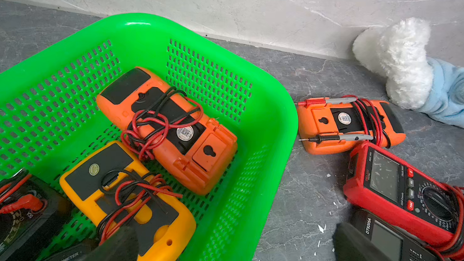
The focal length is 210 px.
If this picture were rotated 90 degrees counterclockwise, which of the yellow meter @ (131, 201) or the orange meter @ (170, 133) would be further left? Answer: the orange meter
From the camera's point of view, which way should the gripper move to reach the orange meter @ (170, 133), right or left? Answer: left
